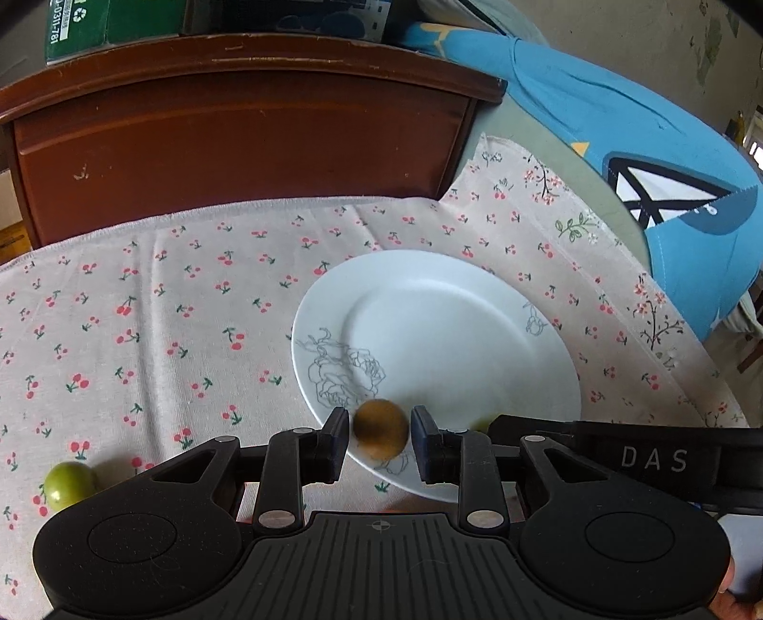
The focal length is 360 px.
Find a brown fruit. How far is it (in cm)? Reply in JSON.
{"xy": [380, 422], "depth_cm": 14.2}
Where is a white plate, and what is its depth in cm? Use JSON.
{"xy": [409, 328], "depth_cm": 24.8}
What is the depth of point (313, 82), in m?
0.234
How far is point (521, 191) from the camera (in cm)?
31.3
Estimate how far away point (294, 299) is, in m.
0.247
